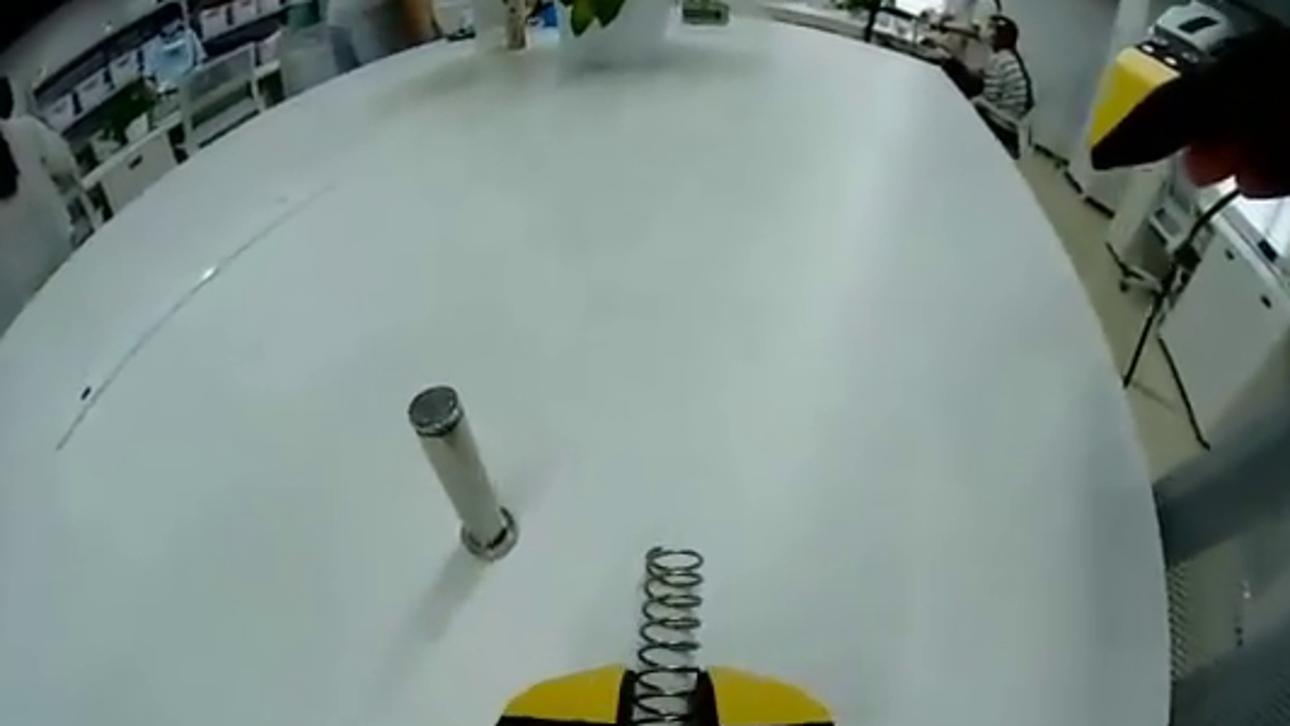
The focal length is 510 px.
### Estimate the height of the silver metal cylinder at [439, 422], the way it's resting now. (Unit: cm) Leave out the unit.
5.7

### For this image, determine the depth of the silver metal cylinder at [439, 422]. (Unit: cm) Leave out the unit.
9.8

